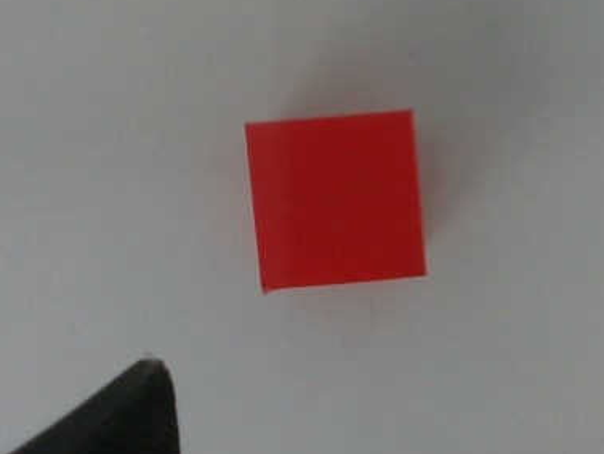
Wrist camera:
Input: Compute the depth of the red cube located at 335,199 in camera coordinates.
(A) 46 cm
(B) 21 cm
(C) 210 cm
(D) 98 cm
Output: (B) 21 cm
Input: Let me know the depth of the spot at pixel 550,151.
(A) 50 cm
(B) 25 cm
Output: (B) 25 cm
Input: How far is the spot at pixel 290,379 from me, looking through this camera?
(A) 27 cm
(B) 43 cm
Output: (A) 27 cm
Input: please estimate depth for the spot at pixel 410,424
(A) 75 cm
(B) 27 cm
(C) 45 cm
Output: (B) 27 cm
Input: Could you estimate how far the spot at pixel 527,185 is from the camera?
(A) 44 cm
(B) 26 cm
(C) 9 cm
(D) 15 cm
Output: (B) 26 cm
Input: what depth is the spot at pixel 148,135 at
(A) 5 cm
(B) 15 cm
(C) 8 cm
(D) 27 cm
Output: (D) 27 cm
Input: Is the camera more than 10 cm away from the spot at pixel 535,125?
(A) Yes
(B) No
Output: (A) Yes
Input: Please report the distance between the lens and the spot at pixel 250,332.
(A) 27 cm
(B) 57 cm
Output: (A) 27 cm
